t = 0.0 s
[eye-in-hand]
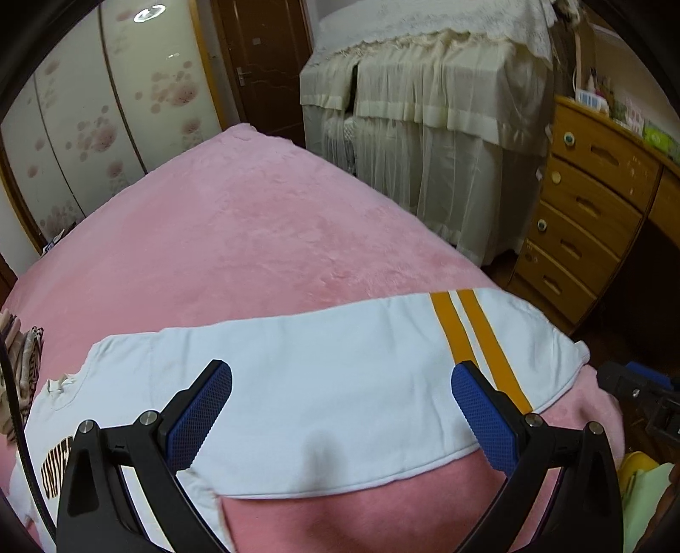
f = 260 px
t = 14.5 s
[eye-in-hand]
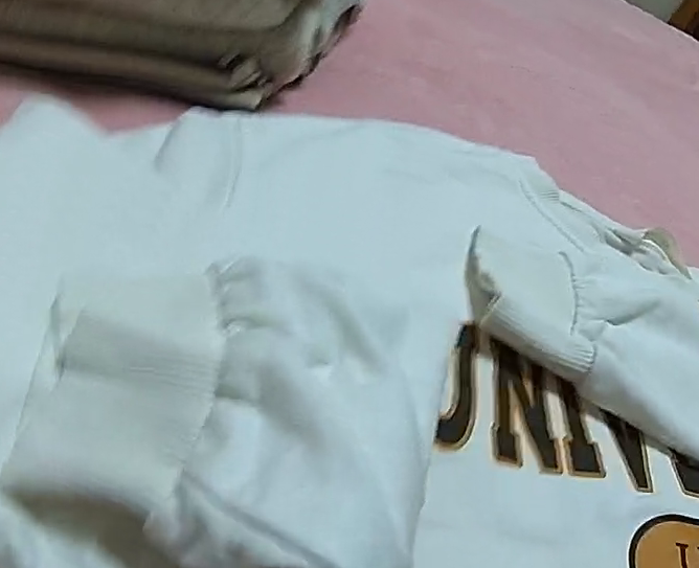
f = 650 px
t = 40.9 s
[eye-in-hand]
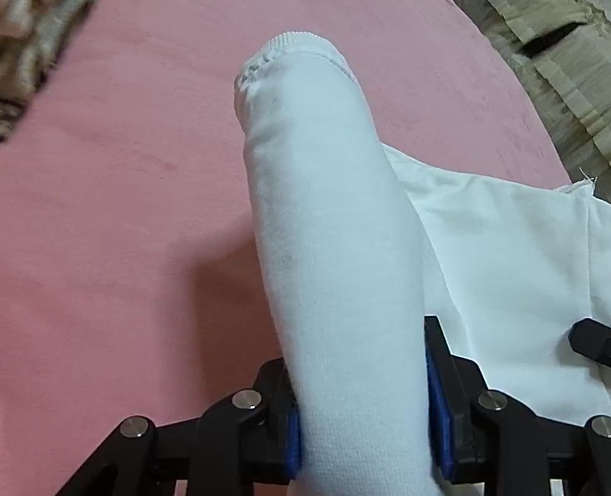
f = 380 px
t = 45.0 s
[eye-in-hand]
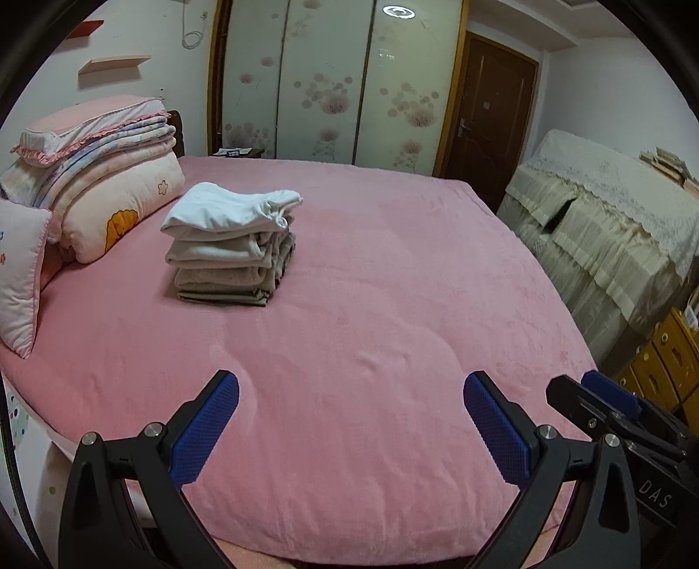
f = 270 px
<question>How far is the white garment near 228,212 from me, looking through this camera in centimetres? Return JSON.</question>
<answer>{"result_cm": 50.0}</answer>
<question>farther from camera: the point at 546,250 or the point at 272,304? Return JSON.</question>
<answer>{"result": "point at 546,250"}</answer>
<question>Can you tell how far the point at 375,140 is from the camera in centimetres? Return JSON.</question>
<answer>{"result_cm": 204.5}</answer>
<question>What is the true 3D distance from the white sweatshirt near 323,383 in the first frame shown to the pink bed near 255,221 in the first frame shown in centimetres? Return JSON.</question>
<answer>{"result_cm": 27.5}</answer>
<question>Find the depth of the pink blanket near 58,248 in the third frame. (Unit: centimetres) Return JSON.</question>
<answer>{"result_cm": 24.3}</answer>
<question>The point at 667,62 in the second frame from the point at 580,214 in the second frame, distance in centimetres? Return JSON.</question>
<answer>{"result_cm": 75.7}</answer>
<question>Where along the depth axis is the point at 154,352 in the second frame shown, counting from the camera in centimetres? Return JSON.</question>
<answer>{"result_cm": 15.8}</answer>
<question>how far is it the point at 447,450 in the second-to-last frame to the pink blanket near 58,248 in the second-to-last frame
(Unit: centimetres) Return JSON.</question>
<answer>{"result_cm": 28.1}</answer>
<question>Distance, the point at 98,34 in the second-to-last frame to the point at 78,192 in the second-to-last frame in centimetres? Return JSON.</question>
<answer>{"result_cm": 24.3}</answer>
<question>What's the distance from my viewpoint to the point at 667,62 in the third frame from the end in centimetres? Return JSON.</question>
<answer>{"result_cm": 93.4}</answer>
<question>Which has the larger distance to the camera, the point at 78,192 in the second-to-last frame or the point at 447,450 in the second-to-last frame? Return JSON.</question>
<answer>{"result": "point at 78,192 in the second-to-last frame"}</answer>
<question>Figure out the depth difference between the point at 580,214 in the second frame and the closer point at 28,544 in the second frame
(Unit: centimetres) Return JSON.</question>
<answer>{"result_cm": 22.4}</answer>
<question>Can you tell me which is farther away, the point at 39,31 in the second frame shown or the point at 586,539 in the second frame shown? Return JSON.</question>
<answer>{"result": "point at 39,31 in the second frame shown"}</answer>
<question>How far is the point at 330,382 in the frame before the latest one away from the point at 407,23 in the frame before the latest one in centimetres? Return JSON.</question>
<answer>{"result_cm": 86.5}</answer>
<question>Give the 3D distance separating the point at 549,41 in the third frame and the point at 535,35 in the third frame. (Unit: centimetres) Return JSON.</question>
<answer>{"result_cm": 6.1}</answer>
